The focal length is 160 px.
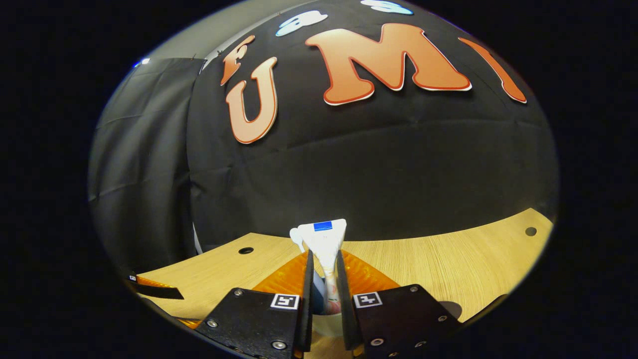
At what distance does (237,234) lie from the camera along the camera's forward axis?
59.9 centimetres

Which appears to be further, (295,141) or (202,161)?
(202,161)

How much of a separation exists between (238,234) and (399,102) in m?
0.761

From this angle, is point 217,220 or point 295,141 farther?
point 217,220

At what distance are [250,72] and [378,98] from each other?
0.477 meters

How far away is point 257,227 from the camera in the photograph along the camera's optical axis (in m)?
0.561

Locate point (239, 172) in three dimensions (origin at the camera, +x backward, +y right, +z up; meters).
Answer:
(-0.530, -0.300, 0.048)

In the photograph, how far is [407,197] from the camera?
30.7 cm

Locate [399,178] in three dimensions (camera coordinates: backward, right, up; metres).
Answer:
(-0.304, 0.165, 0.014)

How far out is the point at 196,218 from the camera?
23.75 inches

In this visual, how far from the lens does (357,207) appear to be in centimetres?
36.7

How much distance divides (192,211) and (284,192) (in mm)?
580

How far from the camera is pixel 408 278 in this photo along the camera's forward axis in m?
0.210

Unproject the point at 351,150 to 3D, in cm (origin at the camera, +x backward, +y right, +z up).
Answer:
(-33.5, 6.6, 8.4)

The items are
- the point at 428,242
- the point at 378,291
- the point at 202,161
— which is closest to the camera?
the point at 378,291

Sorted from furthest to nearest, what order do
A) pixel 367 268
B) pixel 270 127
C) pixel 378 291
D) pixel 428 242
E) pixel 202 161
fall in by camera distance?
pixel 202 161 > pixel 270 127 > pixel 428 242 > pixel 367 268 > pixel 378 291

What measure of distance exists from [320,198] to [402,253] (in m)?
0.256

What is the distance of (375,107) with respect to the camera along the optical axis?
0.281m

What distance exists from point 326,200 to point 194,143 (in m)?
0.688

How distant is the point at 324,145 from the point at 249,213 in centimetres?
41.2

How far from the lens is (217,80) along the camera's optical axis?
0.489 m

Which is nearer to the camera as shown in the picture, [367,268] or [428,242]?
[367,268]

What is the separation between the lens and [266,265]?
34.9cm
